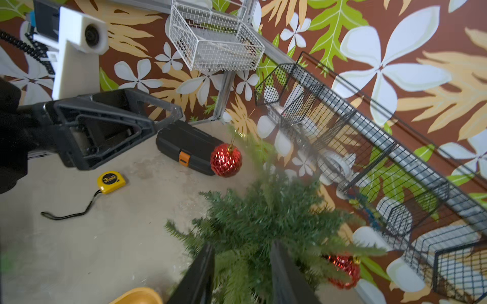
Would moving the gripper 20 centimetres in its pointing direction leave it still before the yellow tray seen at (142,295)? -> Nope.
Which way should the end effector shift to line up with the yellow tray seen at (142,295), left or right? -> left
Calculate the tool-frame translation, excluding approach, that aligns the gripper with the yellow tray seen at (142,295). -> 20.3 centimetres left and 30.8 centimetres down.
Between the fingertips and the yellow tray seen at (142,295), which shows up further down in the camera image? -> The yellow tray seen at (142,295).
